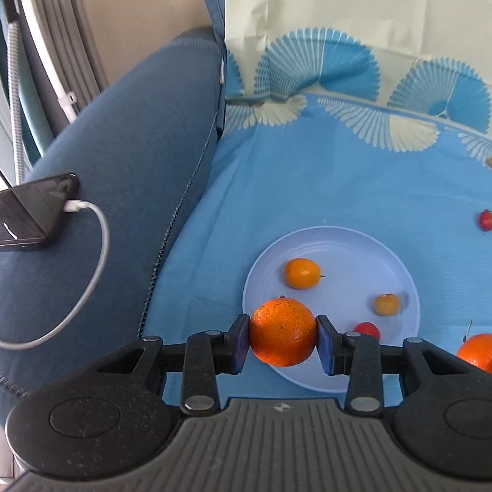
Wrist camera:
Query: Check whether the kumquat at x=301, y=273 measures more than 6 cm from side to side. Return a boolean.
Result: False
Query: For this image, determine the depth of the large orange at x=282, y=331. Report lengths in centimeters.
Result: 12.4
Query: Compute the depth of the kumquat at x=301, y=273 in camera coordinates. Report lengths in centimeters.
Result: 29.4
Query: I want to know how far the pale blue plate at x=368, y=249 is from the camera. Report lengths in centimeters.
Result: 32.5
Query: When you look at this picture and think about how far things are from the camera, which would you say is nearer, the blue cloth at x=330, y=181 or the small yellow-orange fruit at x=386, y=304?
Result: small yellow-orange fruit
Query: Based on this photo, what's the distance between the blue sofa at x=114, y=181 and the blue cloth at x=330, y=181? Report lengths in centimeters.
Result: 29.0
